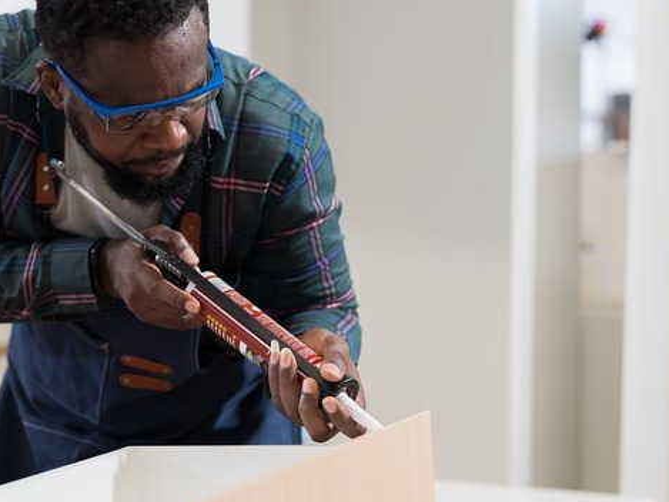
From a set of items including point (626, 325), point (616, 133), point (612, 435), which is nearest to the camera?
point (626, 325)

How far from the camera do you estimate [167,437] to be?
1.35 meters

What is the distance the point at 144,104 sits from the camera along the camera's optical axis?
106 centimetres

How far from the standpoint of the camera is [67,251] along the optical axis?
1209 mm

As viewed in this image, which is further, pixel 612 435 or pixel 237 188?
pixel 612 435

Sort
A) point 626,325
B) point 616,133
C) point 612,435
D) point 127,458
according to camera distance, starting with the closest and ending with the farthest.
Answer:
point 127,458 → point 626,325 → point 612,435 → point 616,133

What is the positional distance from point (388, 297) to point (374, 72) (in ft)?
1.49

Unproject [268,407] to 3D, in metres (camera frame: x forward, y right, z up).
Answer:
(1.39, -0.08, -0.19)

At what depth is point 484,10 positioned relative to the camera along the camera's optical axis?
2279 millimetres

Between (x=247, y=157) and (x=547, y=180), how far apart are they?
3.89ft

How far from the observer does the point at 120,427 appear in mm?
1341

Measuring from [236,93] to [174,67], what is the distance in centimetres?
19

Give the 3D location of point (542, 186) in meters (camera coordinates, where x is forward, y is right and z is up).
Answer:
(2.29, 0.40, 0.13)

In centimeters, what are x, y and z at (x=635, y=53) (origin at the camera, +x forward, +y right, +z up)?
(196, 50, 33)

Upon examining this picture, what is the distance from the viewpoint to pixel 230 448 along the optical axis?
0.97 metres

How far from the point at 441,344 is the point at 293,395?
134cm

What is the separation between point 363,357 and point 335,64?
23.4 inches

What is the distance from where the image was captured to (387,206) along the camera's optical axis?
2.36 m

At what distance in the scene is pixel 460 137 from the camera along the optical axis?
90.9 inches

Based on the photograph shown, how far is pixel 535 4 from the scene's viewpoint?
1.98m

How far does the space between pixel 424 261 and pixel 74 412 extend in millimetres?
1124

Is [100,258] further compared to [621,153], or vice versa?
[621,153]
